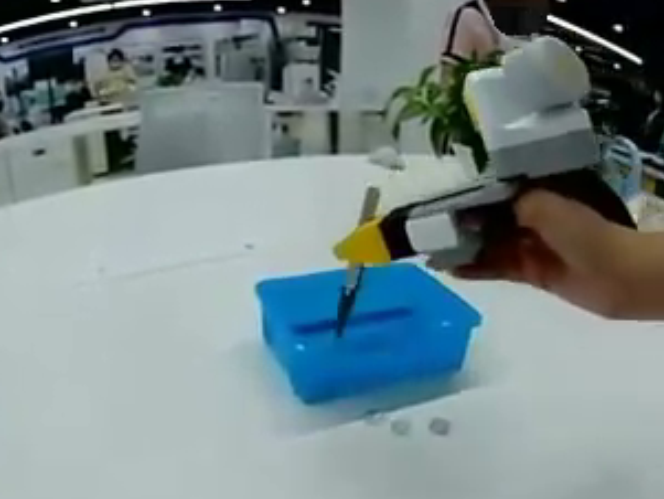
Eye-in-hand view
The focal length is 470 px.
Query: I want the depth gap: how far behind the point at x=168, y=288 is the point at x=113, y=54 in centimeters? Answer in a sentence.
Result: With the point at x=168, y=288 set to zero depth, the point at x=113, y=54 sits at 369.9cm.
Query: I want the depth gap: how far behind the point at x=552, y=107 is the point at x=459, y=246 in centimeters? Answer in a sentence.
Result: With the point at x=552, y=107 set to zero depth, the point at x=459, y=246 sits at 4.4cm.
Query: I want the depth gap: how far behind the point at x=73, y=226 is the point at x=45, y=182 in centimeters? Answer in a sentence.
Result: With the point at x=73, y=226 set to zero depth, the point at x=45, y=182 sits at 140.5cm.
